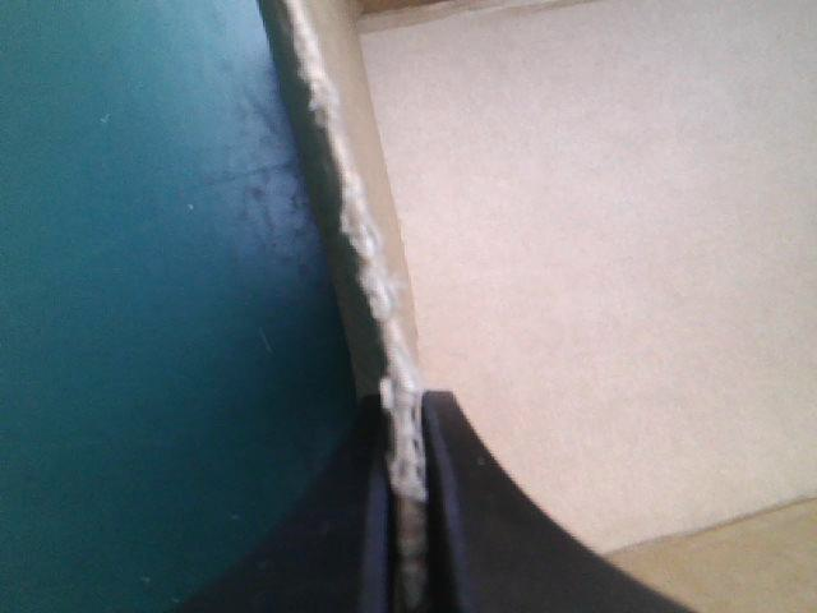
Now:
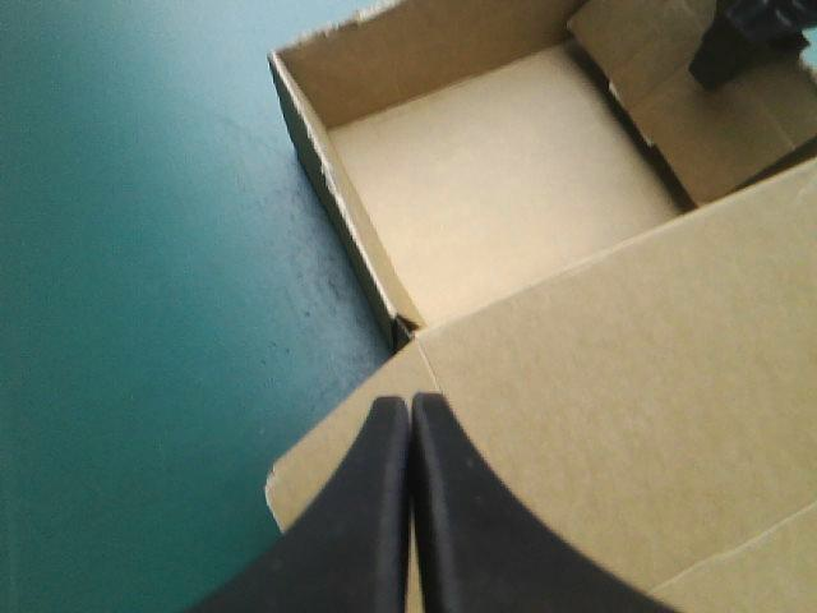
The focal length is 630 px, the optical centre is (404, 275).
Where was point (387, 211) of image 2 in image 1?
[451, 304]
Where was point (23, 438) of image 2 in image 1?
out of view
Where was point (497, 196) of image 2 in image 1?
[697, 306]
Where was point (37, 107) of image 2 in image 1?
out of view
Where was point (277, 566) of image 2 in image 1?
on the gripper
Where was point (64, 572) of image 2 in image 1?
out of view
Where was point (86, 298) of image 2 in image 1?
out of view
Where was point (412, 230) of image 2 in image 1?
[498, 360]
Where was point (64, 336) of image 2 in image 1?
out of view
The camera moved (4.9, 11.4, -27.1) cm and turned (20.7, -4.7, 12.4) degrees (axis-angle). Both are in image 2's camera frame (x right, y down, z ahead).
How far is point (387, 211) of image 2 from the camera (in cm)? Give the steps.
Match in image 1: (451, 304)
Lens distortion: small
With the camera's turn undone = (451, 304) rotated by (-20.7, 4.7, -12.4) degrees = (542, 528)
Parallax in y = 528 − 211 = 317 px
Pixels from centre = 528 − 275 = 253 px
Depth = (focal length × move down − pixels from centre × move ahead) / parallax = (630 × 11.4 − 253 × (-27.1)) / 317 = (7182 − (-6856.3)) / 317 = 14038.3 / 317 = 44.3 cm
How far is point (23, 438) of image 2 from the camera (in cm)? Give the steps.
Match in image 1: out of view, so can't triangulate
Depth ≈ 38.1 cm
